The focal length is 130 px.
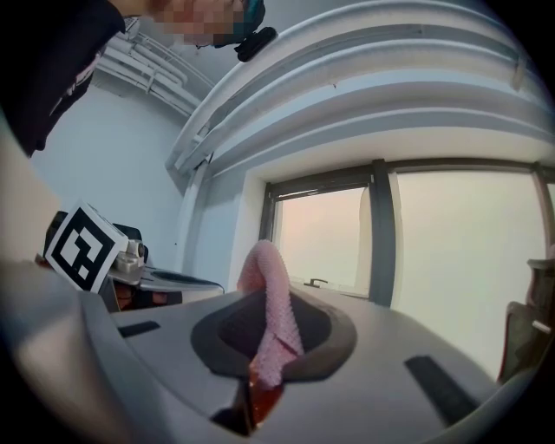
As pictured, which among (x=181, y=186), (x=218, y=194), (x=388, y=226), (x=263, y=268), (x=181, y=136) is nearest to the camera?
(x=263, y=268)

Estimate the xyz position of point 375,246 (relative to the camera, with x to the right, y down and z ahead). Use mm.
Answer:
(550, 143, 620)

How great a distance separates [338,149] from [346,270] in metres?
0.726

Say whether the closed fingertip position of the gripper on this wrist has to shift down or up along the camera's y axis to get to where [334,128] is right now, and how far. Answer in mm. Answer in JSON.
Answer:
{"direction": "up", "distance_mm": 585}

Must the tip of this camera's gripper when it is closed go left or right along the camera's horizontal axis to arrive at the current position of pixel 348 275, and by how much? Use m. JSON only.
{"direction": "right", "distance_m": 0.449}

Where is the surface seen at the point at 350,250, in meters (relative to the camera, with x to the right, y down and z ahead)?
(0.462, 0.182, 0.745)

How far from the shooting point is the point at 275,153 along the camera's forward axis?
0.864m

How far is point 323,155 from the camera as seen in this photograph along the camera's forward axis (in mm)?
727

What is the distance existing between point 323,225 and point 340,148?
1.654ft

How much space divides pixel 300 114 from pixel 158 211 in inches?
65.99

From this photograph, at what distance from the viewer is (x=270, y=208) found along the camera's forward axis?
112.0 centimetres

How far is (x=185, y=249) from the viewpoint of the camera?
112.9 centimetres

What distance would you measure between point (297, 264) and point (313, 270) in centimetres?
12.5

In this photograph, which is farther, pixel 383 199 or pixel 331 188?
pixel 331 188

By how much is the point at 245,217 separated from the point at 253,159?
0.481 m

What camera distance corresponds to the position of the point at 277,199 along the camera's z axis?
1.109 metres

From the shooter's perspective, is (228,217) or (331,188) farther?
(228,217)

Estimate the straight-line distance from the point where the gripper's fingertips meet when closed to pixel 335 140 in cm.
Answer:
77.0

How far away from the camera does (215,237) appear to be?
1.056 m

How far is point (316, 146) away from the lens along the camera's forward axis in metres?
0.673

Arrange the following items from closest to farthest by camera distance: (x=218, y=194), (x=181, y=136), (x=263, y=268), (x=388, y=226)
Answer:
(x=263, y=268)
(x=388, y=226)
(x=181, y=136)
(x=218, y=194)

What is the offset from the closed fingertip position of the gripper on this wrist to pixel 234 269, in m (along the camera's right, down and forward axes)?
(-0.292, 0.291, 0.775)

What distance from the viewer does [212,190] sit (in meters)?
1.356

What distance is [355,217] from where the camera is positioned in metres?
0.763

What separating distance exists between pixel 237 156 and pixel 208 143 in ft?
0.977

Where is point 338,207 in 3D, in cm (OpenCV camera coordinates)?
(42.1, -9.1, 84.0)

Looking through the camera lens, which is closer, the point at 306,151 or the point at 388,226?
the point at 388,226
